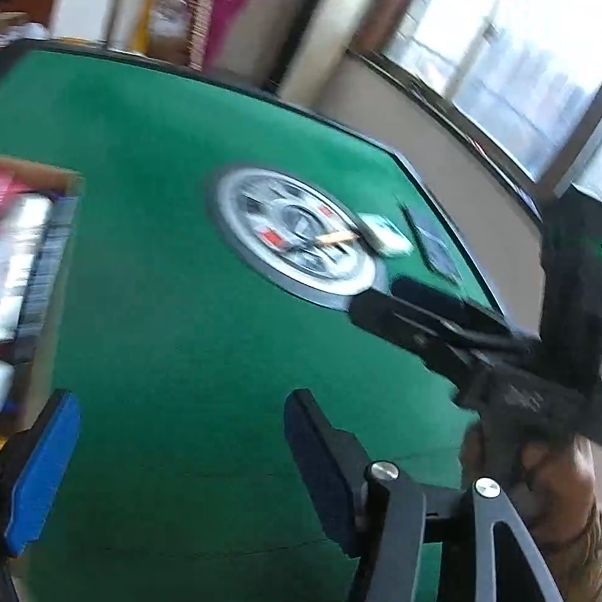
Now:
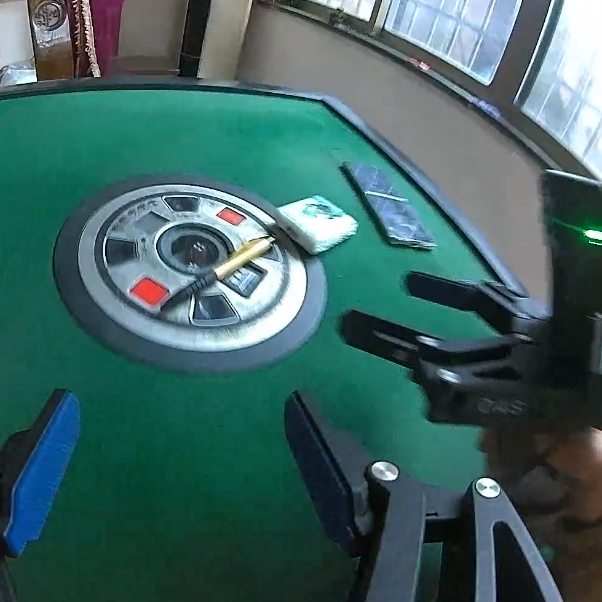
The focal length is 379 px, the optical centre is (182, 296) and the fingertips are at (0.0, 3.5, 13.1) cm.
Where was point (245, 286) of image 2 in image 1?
[335, 257]
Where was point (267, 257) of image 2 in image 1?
[348, 245]
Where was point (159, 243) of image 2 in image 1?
[278, 210]
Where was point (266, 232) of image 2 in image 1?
[349, 229]
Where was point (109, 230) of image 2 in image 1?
[240, 188]
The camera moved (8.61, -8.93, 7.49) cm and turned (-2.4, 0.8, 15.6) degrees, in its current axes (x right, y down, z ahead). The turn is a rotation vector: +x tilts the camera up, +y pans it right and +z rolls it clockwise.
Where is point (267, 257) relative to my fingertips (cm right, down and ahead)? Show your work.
Match in image 1: (348, 245)
Lens distortion: too large to triangulate
Depth by eye ≈ 32.7 cm
Right of the camera = (x - centre x) * depth / focal length = (267 - 182) * 32.7 / 379 = 7.3 cm
Down from the camera = (y - centre y) * depth / focal length = (257 - 296) * 32.7 / 379 = -3.4 cm
Offset = (right, down, depth) - fingertips = (7.3, -3.4, 32.7) - (0.0, 3.5, 13.1) = (7.3, -6.9, 19.6) cm
Would closing now pinch that exact spot? no
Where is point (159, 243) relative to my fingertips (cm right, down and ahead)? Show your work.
Match in image 1: (278, 210)
Lens distortion: small
With the camera's turn undone = (278, 210) rotated by (2.4, -0.8, -15.6) degrees = (245, 171)
Shift in x = 245 - 159 = 86 px
Pixels from centre = 245 - 182 = 63 px
Depth = (focal length * move right - pixels from centre * move ahead) / shift = (379 * 8.61 - 63 * 7.49) / 86 = (3263.19 - 471.87) / 86 = 2791.32 / 86 = 32.5 cm
Right of the camera = (x - centre x) * depth / focal length = (159 - 182) * 32.5 / 379 = -2.0 cm
Down from the camera = (y - centre y) * depth / focal length = (243 - 296) * 32.5 / 379 = -4.5 cm
Offset = (right, down, depth) - fingertips = (-2.0, -4.5, 32.5) - (0.0, 3.5, 13.1) = (-2.0, -8.0, 19.4) cm
Would closing now pinch that exact spot? no
